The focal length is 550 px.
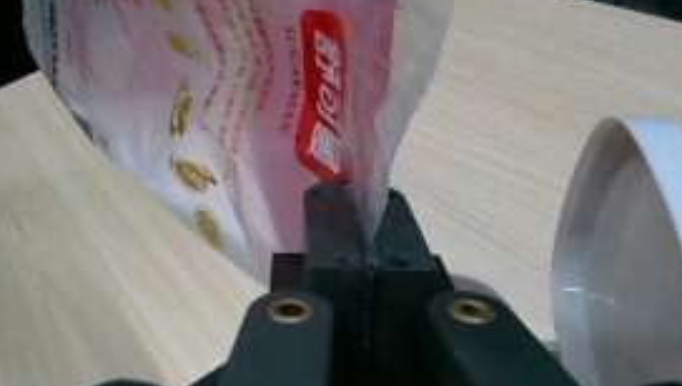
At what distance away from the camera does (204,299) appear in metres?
0.32

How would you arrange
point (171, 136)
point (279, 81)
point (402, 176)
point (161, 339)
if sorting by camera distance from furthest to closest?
point (402, 176) > point (161, 339) > point (171, 136) > point (279, 81)

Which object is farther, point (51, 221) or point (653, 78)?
point (653, 78)

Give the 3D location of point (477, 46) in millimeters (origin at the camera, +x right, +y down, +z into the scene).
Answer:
(121, -131, 496)

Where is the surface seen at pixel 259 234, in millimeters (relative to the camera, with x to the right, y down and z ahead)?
(-24, 12, 158)

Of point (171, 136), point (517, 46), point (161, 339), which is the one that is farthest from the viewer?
point (517, 46)

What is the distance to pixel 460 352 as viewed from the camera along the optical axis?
65 mm

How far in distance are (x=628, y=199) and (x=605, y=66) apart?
34.8 cm

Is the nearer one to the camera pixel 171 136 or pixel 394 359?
pixel 394 359

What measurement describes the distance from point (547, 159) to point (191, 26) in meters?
0.30

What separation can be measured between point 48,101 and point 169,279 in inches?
11.61

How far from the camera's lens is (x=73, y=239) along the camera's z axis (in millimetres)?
375

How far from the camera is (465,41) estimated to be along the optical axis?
19.92 inches

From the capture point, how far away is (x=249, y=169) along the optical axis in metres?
0.15

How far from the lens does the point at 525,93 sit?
43.6 centimetres

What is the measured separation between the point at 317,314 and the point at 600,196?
0.387 ft

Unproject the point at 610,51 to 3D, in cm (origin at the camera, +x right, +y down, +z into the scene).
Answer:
(22.2, -11.7, 46.6)

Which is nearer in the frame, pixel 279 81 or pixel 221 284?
pixel 279 81

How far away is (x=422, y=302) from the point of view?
0.261 ft

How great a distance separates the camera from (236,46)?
12.7cm

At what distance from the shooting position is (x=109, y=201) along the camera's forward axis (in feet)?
1.31

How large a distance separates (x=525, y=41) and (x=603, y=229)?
1.220 feet

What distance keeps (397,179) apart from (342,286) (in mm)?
307
